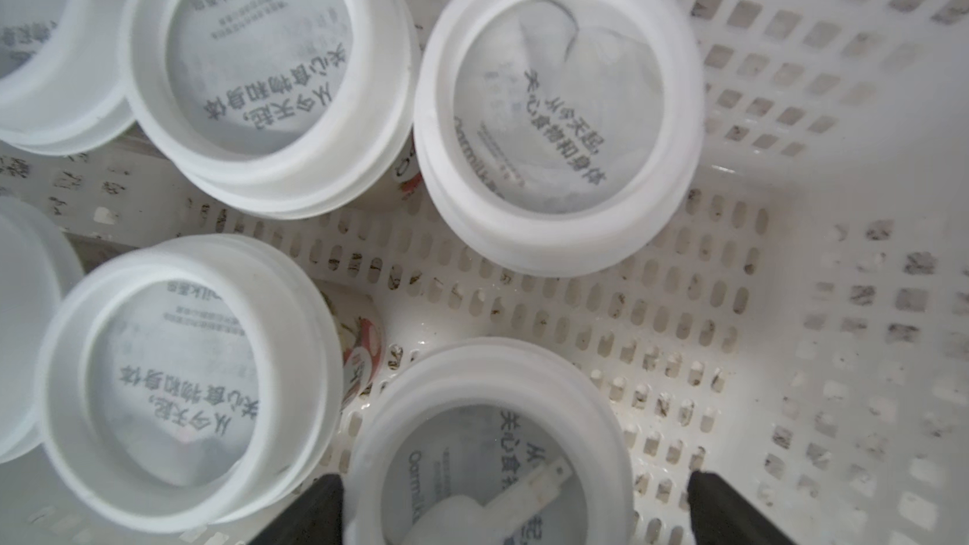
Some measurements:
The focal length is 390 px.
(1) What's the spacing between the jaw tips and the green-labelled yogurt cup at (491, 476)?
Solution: 9mm.
